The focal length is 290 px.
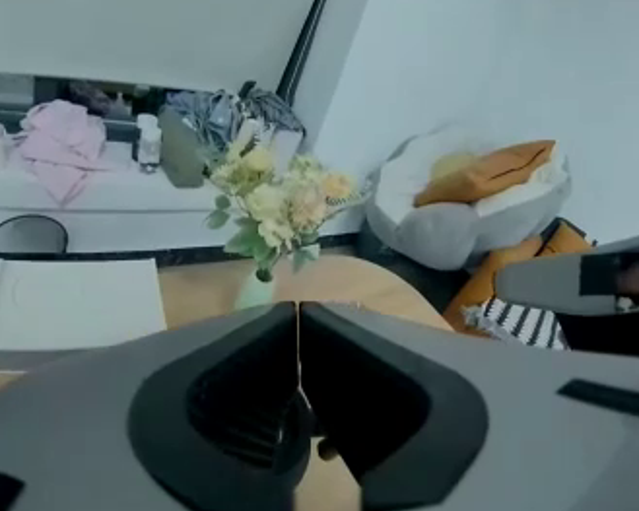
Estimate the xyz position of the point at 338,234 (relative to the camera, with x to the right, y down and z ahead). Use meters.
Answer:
(0.095, -0.102, 1.443)

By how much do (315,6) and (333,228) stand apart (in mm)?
962

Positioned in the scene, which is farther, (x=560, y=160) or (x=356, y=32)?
(x=560, y=160)

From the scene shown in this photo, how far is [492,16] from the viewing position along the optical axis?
0.964m

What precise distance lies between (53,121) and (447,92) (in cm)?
153.3

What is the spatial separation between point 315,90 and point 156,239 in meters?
0.763

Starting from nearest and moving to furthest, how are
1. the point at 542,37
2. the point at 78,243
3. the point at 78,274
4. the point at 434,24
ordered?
the point at 78,274, the point at 78,243, the point at 434,24, the point at 542,37

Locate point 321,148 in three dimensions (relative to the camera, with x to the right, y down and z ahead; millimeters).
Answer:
(10, -384, 1012)

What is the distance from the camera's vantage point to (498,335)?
0.913 meters

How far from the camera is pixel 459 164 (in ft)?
3.882

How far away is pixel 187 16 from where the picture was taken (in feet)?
2.049

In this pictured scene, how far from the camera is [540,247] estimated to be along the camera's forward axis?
1103 mm

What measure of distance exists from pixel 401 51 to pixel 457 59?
0.379 m

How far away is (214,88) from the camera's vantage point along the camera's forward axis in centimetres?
85.8

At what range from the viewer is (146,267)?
0.401 m

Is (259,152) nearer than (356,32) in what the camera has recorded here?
Yes

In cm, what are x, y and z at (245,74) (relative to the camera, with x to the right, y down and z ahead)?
(-26.5, -63.7, 88.5)

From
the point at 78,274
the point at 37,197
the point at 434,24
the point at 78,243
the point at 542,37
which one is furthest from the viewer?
the point at 542,37

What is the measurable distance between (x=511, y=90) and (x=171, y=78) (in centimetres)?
153.4

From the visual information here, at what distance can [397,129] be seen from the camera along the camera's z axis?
114.8 cm

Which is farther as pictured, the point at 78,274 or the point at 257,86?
the point at 257,86

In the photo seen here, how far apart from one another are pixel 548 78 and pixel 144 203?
68.65 inches

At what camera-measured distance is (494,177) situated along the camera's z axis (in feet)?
2.708
